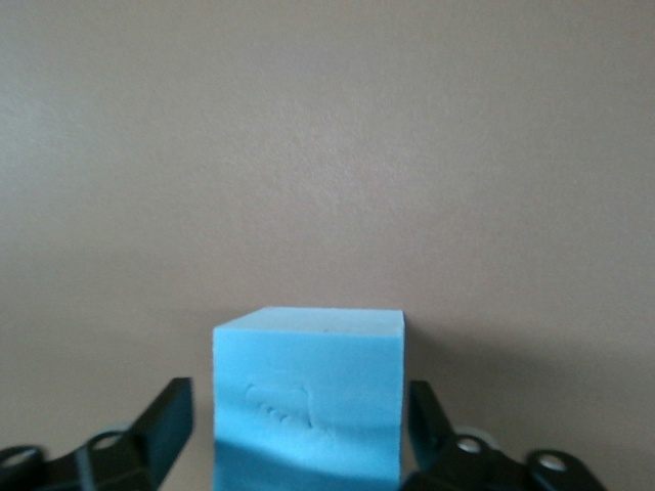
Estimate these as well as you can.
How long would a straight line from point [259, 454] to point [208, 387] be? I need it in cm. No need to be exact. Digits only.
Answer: 7
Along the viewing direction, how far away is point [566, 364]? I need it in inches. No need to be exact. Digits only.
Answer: 6
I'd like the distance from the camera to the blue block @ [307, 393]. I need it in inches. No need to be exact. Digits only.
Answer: 5
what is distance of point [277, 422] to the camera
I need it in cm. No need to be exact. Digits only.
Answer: 12
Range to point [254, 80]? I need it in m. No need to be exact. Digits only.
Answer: 0.18
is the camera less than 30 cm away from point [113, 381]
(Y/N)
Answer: Y
